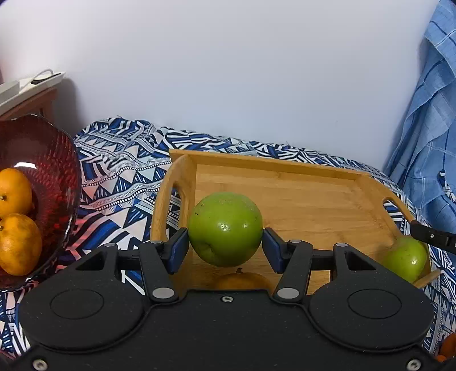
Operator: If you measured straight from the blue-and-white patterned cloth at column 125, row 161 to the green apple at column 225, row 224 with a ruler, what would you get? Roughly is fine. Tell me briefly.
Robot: Somewhere around 235 millimetres.
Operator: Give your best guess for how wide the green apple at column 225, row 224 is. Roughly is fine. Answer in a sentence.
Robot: I'd say 49 millimetres.
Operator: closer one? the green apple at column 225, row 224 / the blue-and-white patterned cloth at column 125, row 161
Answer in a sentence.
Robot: I'd say the green apple.
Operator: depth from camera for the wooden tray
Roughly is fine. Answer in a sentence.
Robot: The wooden tray sits about 274 millimetres away.
